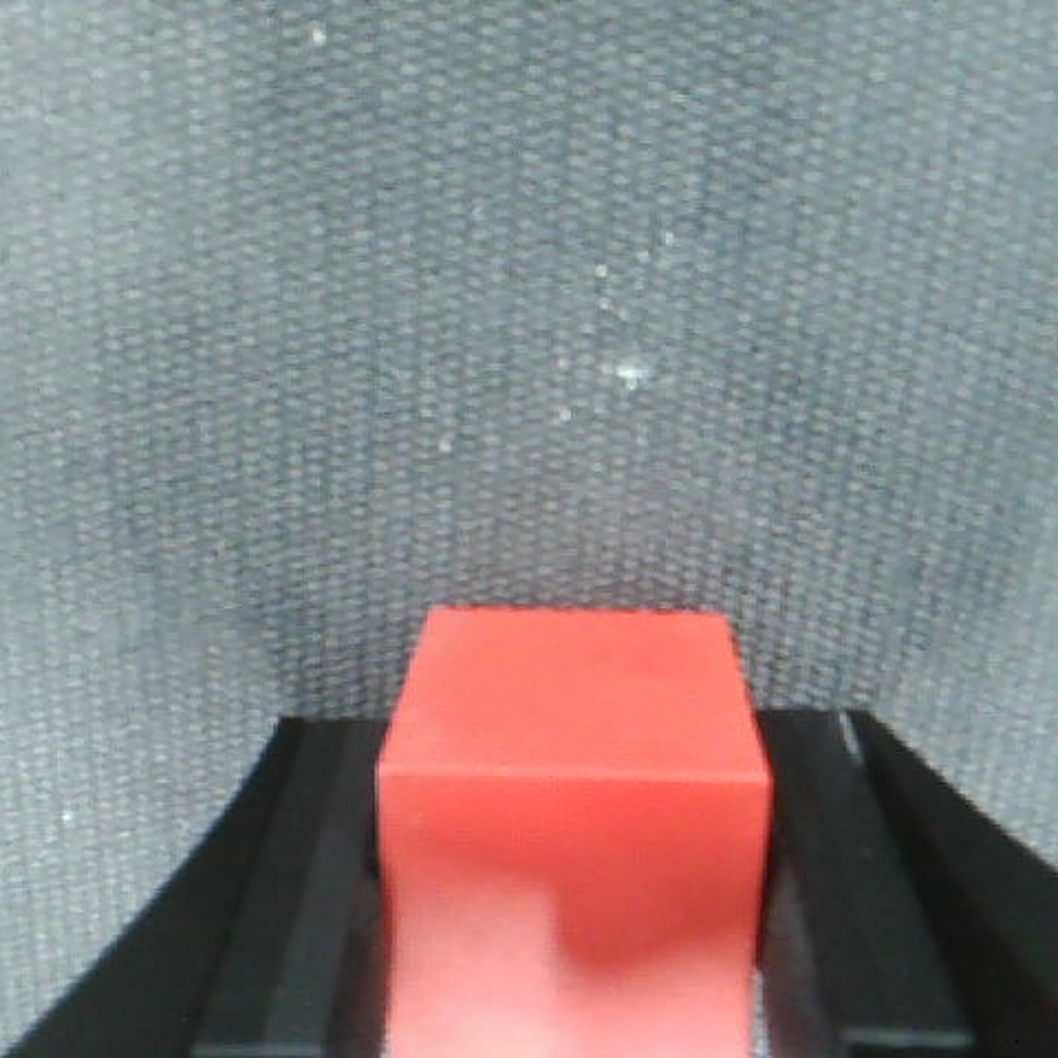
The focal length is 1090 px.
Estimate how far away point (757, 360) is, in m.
0.123
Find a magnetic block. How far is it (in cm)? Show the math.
Position in the image: (576, 781)
Opposite edges: (380, 833), (765, 833)
Apparent size = 765 - 380 = 385 px
True size ~ 3.6 cm
Depth = focal length * true size / apparent size = 1090 * 3.6 / 385 = 10.2 cm
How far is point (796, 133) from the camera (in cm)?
11.6
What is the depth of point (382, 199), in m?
0.119
